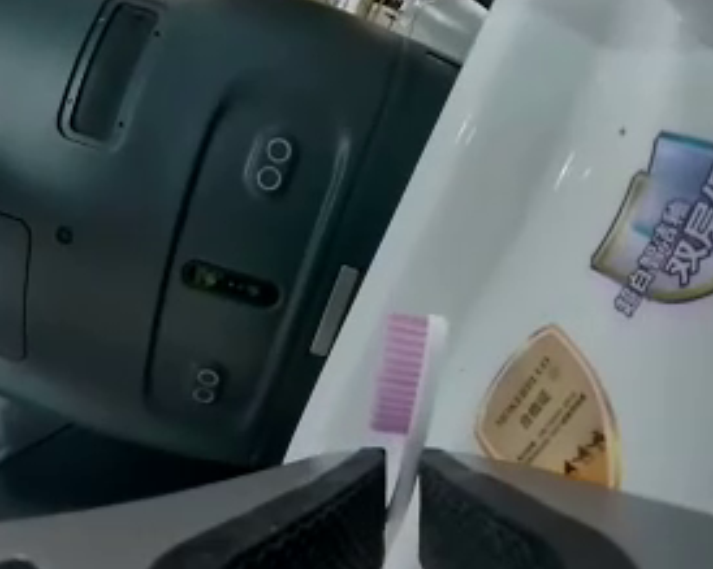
Could you check which is nearer to the camera, pixel <628, 131> or pixel <144, 222>?
Pixel <628, 131>.
When you look at this picture and think about how far things are from the camera, which would you say is nearer, pixel <79, 45> or pixel <646, 362>?
Pixel <646, 362>.
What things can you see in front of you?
A toothbrush, a white basin with stickers, a dark machine and gripper fingers.
Give the depth of the point at <84, 185> relative to the camera.
296 millimetres.
Which sits in front relative to the camera, the lavender toothbrush at <402, 383> or pixel <74, 494>?
The lavender toothbrush at <402, 383>.
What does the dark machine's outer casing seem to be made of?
It looks like plastic.
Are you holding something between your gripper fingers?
Yes, you are.
